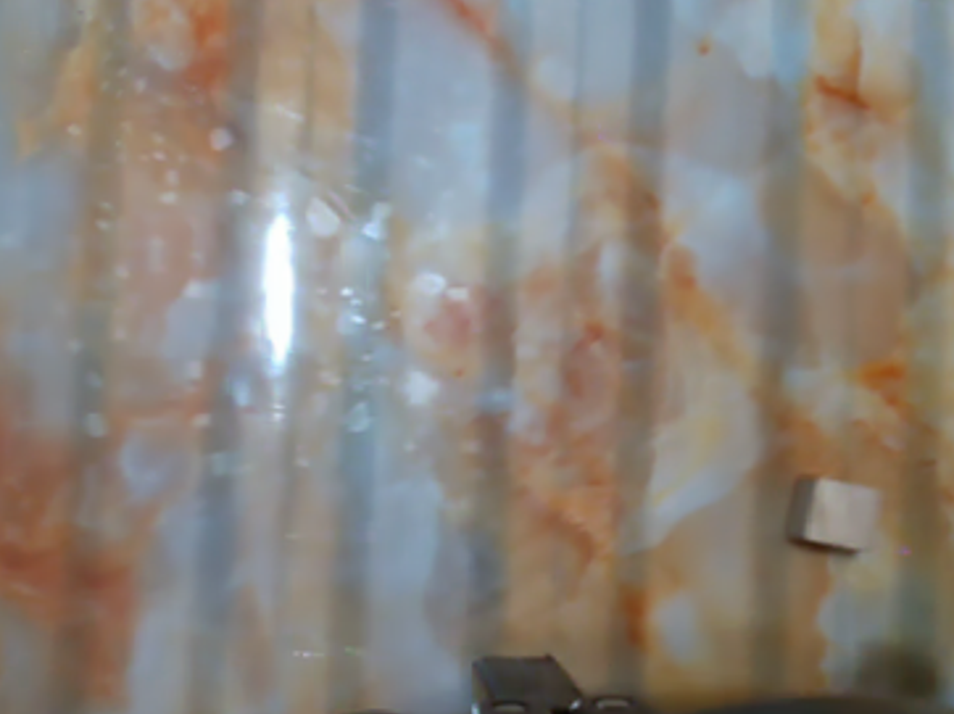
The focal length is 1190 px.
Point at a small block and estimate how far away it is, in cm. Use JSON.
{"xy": [834, 512], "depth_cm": 36.6}
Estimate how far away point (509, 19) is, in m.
0.400
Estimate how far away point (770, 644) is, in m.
0.385
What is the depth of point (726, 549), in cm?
38.7
